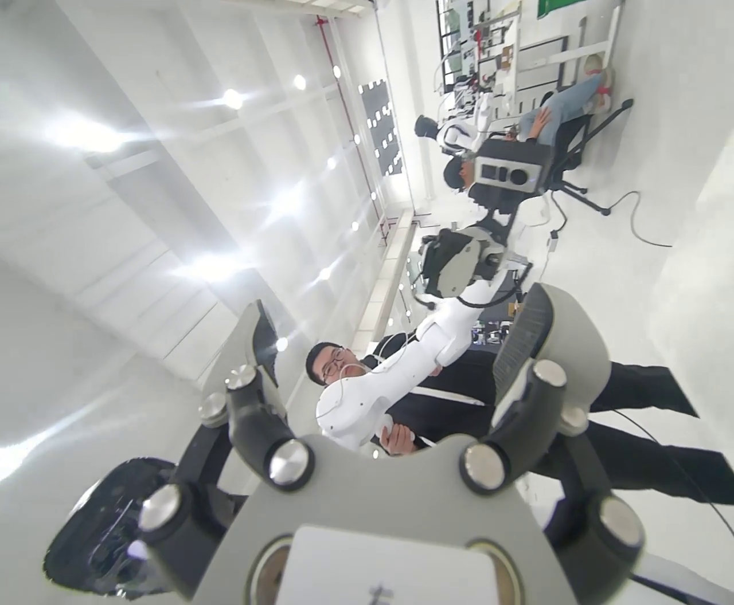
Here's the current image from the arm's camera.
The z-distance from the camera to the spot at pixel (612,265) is 1.912 m.
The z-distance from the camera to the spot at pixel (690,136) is 1.188 m.
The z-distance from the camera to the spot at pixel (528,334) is 0.085 m.
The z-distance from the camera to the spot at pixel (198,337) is 4.404 m.
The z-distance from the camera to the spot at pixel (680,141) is 1.250 m.
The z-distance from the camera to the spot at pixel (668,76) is 1.304 m.
